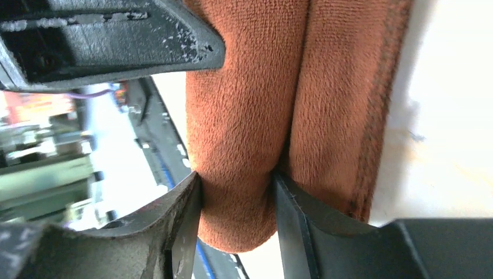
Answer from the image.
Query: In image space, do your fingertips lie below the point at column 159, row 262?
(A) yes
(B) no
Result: B
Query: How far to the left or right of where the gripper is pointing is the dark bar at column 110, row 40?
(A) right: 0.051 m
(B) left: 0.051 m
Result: B
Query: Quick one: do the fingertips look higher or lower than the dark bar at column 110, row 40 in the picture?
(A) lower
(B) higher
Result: A
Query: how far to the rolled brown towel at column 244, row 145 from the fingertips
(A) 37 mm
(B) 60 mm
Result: A
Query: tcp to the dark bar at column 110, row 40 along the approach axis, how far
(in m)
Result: 0.016 m
